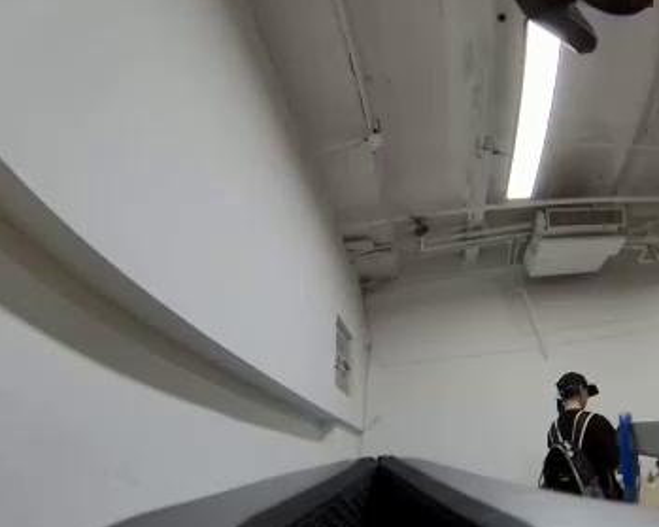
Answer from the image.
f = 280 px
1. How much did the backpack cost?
I can't tell the backpack's price from the photo.
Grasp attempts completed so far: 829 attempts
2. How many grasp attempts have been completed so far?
So far, 829 grasp attempts have been completed.
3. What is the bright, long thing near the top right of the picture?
A ceiling light
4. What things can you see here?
I can see a person in a black cap with a backpack, white walls, a lit ceiling light, pipes, a white ceiling-mounted unit, a small wall opening or vent, and something blue at the right edge.
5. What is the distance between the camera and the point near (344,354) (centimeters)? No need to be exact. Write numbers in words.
Two hundred seven centimetres.
